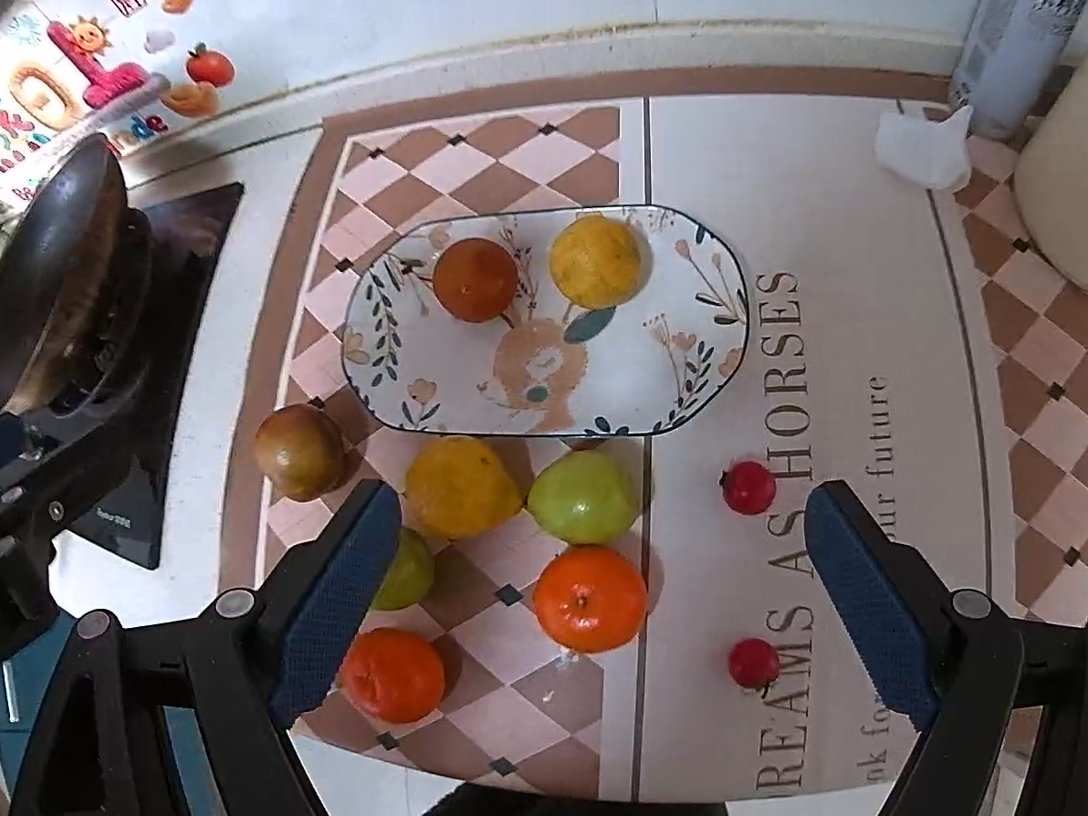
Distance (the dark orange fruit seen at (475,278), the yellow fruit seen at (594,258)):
75mm
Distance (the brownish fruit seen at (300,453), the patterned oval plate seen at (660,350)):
243mm
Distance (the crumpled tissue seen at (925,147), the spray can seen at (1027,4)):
154mm
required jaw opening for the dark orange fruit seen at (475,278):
56mm
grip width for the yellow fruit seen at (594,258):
55mm
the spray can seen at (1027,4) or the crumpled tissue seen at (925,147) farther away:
the crumpled tissue
